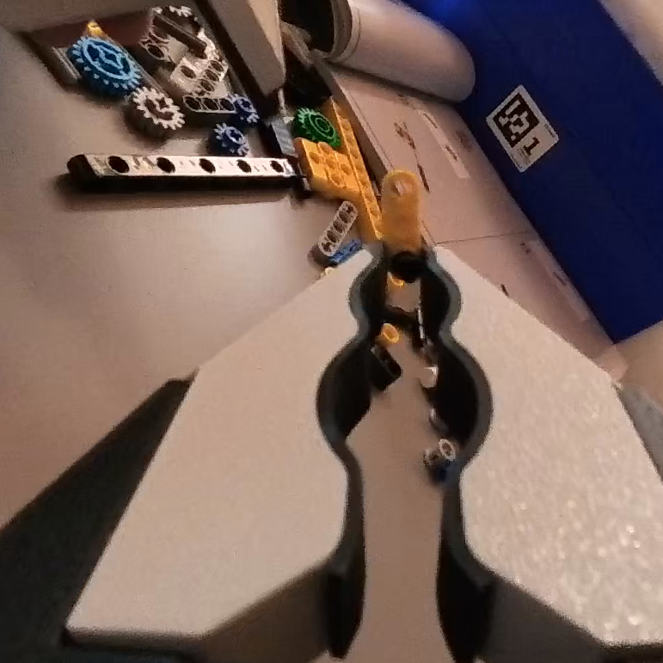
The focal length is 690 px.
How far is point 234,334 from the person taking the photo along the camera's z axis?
0.203m

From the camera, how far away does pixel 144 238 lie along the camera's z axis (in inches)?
7.94

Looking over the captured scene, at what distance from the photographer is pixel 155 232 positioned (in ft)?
0.675

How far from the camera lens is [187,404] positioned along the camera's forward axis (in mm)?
94

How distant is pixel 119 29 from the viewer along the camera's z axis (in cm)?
18.0
